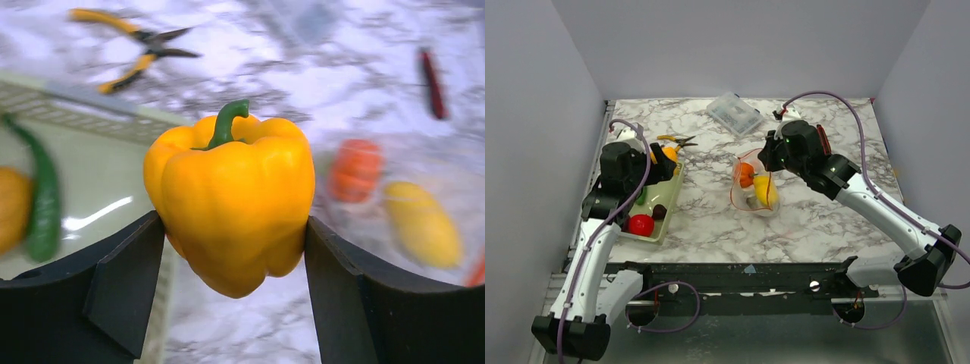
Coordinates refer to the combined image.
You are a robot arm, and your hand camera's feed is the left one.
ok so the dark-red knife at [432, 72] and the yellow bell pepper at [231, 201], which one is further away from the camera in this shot the dark-red knife
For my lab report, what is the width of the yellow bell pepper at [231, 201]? 71 mm
